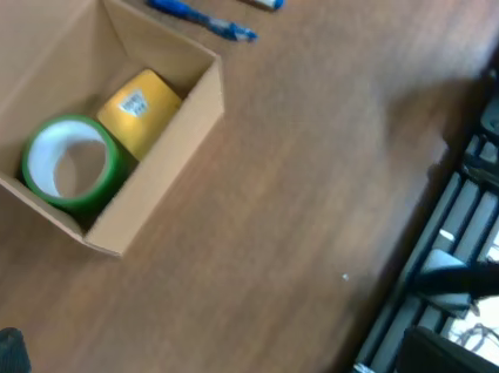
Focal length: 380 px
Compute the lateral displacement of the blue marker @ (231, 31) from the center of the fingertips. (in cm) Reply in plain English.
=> Should be 1.6 centimeters right.
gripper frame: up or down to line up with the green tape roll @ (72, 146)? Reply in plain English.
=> It's down.
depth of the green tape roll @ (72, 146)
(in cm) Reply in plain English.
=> Looks like 41.3 centimeters.
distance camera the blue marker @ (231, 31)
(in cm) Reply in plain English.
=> I'd estimate 43.0 centimeters.
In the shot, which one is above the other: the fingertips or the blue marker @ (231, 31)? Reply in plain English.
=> The blue marker @ (231, 31) appears above the fingertips in the shot.
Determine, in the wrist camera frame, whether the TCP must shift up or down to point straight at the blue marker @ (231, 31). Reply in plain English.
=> That's a move up.
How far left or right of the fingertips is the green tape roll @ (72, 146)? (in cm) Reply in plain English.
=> My estimate is 15.8 centimeters left.
